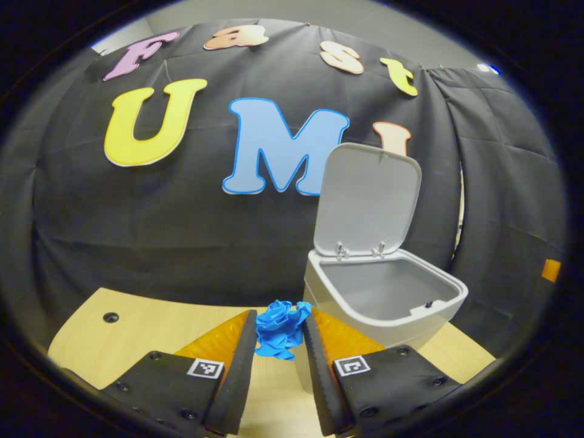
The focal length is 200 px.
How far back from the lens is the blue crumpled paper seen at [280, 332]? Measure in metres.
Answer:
0.122 m.
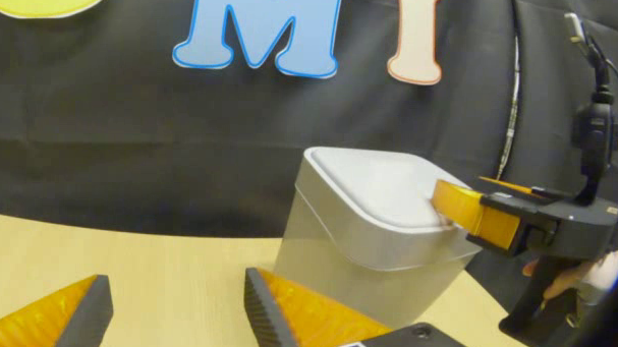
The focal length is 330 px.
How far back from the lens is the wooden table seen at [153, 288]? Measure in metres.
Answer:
0.466 m.
